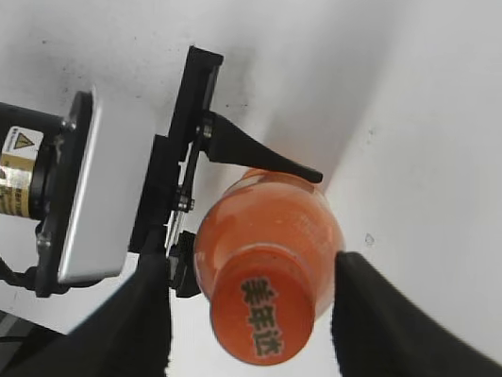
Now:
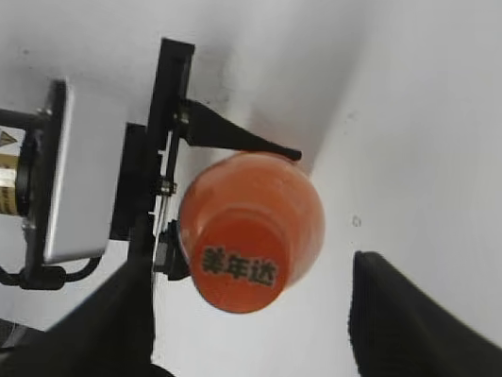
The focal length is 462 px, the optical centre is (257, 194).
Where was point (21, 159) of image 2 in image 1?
[37, 163]
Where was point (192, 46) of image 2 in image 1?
[221, 57]
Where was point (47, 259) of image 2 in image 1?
[61, 278]
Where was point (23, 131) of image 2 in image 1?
[40, 134]
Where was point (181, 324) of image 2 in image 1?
[184, 330]
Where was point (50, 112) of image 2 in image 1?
[74, 126]
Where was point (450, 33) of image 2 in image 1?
[483, 53]
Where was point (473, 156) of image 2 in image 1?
[496, 181]
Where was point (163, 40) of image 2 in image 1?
[191, 47]
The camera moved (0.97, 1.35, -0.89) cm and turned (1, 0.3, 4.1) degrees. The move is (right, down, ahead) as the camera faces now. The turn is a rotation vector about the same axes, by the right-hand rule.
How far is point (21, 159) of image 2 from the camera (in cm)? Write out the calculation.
In image 1: (37, 163)
Lens distortion: small
Without the rotation = (37, 163) rotated by (-1, -0.3, -4.1) degrees = (33, 187)
Disparity in y = 187 − 159 = 28 px
Pixels from centre = 187 − 194 = -7 px
Depth = (focal length × move down − pixels from centre × move ahead) / disparity = (462 × 1.35 − (-7) × (-0.89)) / 28 = (623.7 − 6.23) / 28 = 617.47 / 28 = 22.1 cm
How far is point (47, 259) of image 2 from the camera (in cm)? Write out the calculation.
In image 1: (61, 278)
Lens distortion: small
Without the rotation = (61, 278) rotated by (-1, -0.3, -4.1) degrees = (64, 301)
Disparity in y = 301 − 259 = 42 px
Pixels from centre = 301 − 194 = 107 px
Depth = (focal length × move down − pixels from centre × move ahead) / disparity = (462 × 1.35 − 107 × (-0.89)) / 42 = (623.7 − (-95.23)) / 42 = 718.93 / 42 = 17.1 cm
